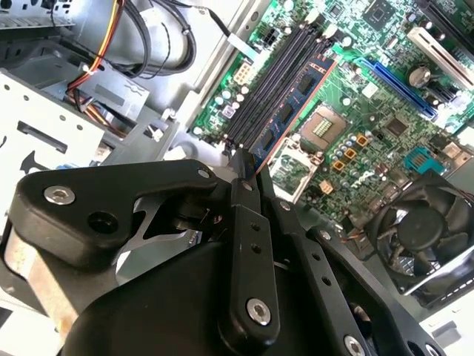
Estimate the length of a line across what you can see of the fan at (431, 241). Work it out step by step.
True size ≈ 9.2 cm
Edge pixels: (398, 197), (459, 278)
Size in the image = √((459 − 398)² + (278 − 197)²) = 101 px
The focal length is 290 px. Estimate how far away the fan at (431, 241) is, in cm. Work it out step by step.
Depth = focal length × true size ÷ size in the image = 290 × 9.2 ÷ 101 = 26.4 cm
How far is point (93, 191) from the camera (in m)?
0.08
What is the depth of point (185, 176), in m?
0.10
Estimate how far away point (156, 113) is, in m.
0.31
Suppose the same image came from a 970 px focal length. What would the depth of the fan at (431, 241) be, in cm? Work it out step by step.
Depth = focal length × true size ÷ size in the image = 970 × 9.2 ÷ 101 = 88.4 cm
